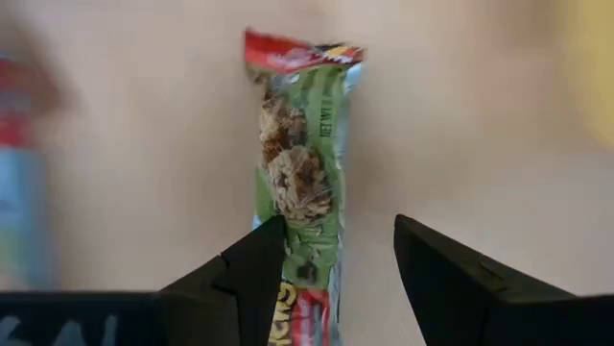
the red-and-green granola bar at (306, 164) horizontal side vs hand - Left.
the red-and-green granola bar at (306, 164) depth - 0.099 m.
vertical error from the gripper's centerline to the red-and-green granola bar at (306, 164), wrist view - Up: 0.023 m.
